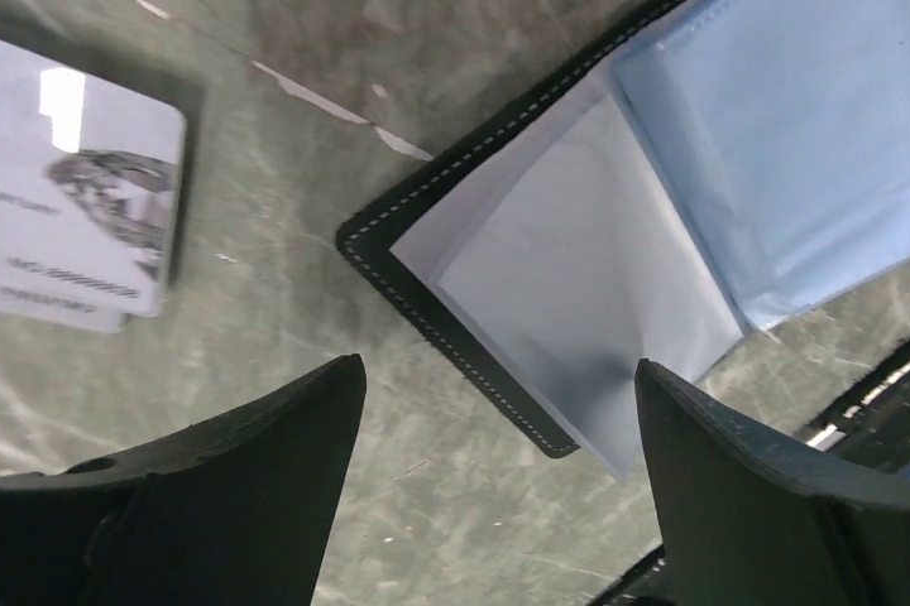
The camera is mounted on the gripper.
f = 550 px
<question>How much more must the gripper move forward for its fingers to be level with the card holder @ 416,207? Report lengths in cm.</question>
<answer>1.9</answer>
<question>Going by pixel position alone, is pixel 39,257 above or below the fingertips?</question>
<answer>above</answer>
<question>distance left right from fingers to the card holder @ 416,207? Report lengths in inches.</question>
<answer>left 0.7</answer>
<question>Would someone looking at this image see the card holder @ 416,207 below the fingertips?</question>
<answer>no</answer>
